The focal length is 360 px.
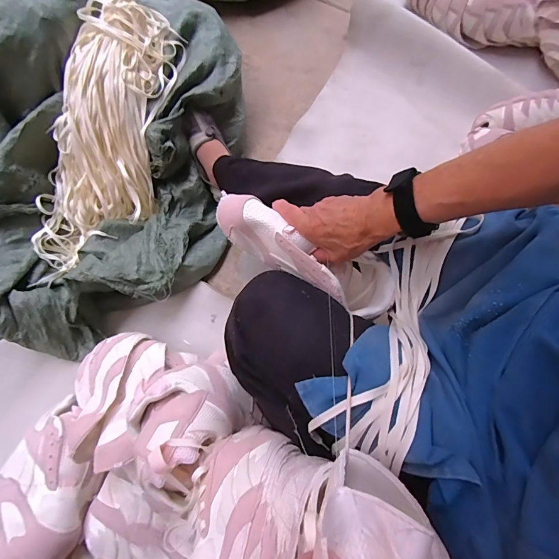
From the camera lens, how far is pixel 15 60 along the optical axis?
626 millimetres

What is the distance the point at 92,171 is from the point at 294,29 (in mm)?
789

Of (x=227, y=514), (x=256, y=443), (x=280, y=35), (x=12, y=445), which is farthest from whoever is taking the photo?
(x=280, y=35)

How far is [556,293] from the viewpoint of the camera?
1.074ft

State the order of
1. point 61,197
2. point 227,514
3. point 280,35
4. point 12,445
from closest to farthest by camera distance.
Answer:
point 227,514 → point 12,445 → point 61,197 → point 280,35

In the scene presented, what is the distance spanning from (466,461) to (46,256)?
0.757m

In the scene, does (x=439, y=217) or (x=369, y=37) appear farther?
(x=369, y=37)

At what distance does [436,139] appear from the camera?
89.7 cm

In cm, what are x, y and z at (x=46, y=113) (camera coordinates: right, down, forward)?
(-43.2, -30.9, 67.1)

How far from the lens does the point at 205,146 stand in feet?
2.490

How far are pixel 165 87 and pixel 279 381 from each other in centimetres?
60.0

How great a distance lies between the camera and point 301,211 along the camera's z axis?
428mm

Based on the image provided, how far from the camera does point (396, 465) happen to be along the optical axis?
1.066 ft

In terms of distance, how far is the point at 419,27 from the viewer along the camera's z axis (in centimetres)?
94.7

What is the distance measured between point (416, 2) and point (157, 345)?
3.928ft

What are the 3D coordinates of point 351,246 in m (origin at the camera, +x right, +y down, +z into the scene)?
(0.078, -0.036, 0.386)

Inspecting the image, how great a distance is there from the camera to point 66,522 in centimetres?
49.5

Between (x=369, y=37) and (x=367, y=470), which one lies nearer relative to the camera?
(x=367, y=470)

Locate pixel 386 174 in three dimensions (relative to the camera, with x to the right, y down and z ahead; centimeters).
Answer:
(25.9, -25.3, 86.2)

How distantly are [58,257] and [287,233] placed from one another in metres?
0.538

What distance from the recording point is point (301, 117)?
3.035 ft

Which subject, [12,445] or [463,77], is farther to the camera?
[463,77]

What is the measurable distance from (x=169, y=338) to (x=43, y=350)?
0.772 ft
